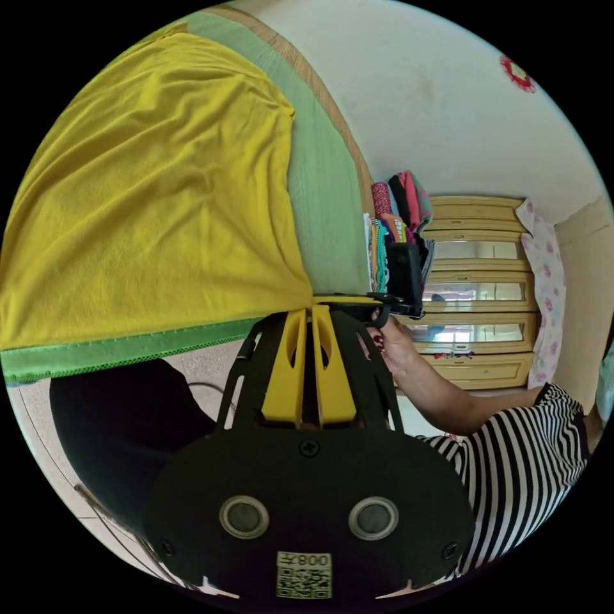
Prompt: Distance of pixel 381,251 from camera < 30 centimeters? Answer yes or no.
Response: no

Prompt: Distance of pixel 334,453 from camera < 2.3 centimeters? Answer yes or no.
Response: no

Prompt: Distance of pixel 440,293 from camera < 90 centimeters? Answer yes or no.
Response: no

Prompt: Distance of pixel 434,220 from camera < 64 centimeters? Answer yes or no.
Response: no

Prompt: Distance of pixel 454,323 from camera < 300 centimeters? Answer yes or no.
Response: yes

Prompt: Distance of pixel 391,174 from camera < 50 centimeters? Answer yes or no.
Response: no

